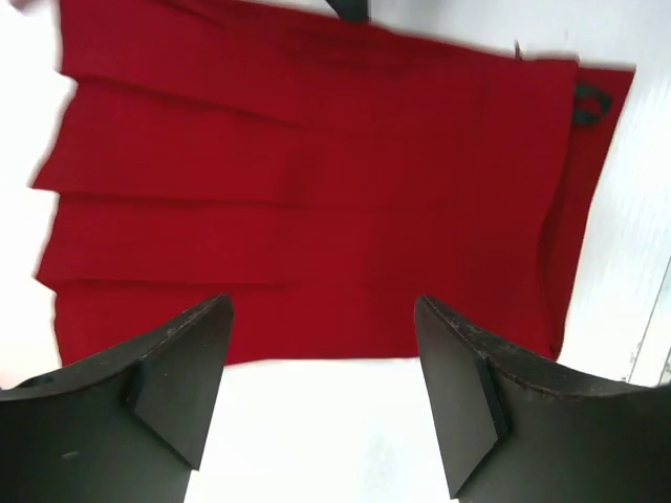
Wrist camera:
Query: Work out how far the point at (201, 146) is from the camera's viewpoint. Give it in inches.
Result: 11.6
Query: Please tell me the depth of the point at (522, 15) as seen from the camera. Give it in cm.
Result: 22.9
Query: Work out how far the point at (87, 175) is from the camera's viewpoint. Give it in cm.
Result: 32.1
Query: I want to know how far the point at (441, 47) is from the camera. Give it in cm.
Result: 24.6
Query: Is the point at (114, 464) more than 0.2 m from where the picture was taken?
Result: no
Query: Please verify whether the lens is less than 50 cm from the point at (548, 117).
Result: yes
